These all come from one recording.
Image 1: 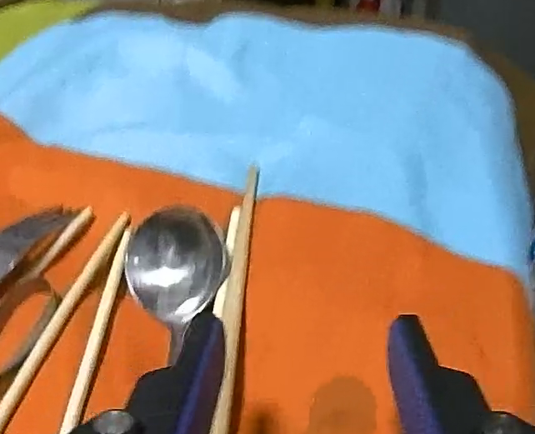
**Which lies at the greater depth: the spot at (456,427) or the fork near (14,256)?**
The fork near (14,256).

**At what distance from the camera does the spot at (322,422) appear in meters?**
0.148 meters.

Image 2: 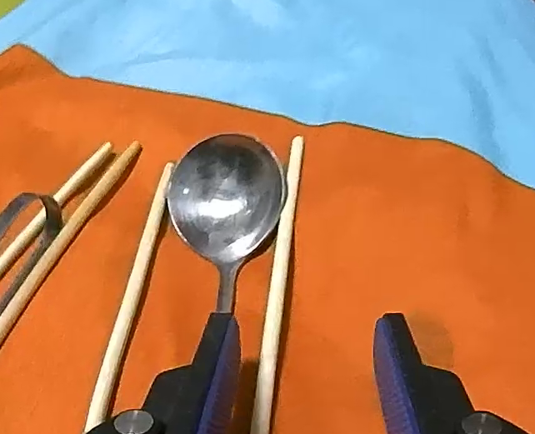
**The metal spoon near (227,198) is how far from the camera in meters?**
0.172 meters.

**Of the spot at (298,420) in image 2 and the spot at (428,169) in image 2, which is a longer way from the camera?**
The spot at (428,169) in image 2.

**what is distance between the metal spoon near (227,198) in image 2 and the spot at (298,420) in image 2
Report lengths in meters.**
0.079 meters.

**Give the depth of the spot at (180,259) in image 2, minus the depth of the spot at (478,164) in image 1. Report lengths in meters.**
-0.071 meters.

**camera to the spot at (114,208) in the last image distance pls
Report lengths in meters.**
0.184 meters.

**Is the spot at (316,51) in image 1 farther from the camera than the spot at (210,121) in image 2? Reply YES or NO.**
YES.

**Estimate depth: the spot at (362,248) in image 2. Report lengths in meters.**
0.161 meters.

